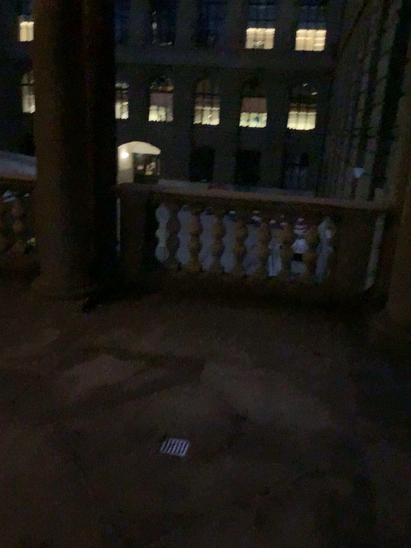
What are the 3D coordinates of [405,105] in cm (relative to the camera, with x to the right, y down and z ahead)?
(168, -141, 403)

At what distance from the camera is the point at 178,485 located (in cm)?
221

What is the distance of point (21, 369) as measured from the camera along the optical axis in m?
3.16

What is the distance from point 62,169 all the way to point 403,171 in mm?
2860

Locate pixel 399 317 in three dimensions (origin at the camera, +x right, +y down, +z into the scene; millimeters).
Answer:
(1498, 335, 3721)

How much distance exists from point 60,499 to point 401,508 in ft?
4.90

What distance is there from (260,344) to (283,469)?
142 cm

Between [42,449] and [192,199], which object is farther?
[192,199]

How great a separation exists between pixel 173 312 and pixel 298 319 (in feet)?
3.59

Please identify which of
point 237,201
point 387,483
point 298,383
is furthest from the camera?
point 237,201

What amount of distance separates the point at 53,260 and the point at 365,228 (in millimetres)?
2726

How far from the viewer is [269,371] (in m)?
3.30

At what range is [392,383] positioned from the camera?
3223 millimetres

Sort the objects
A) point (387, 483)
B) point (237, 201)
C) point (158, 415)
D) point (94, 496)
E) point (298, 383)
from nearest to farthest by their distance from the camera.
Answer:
point (94, 496), point (387, 483), point (158, 415), point (298, 383), point (237, 201)

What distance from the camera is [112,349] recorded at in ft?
11.5

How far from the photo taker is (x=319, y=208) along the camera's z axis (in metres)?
4.32

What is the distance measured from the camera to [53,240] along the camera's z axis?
4.05 meters

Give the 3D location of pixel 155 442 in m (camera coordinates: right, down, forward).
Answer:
(-0.26, 0.87, 2.50)

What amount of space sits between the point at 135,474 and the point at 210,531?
480 mm

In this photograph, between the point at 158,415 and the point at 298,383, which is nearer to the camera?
the point at 158,415

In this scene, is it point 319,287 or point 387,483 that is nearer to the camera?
point 387,483

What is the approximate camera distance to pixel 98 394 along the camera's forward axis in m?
2.92

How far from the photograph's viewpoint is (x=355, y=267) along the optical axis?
14.4 feet
